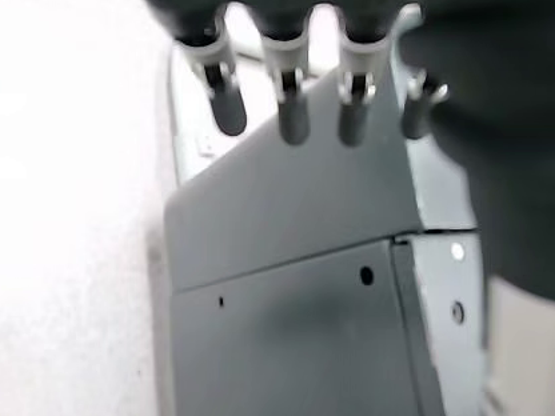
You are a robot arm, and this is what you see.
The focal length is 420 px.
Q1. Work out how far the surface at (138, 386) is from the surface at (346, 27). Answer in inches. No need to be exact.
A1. 20 in

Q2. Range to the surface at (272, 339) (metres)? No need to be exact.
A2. 0.30 m

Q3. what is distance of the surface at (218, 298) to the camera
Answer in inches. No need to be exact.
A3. 15 in

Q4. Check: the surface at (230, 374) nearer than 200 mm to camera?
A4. No

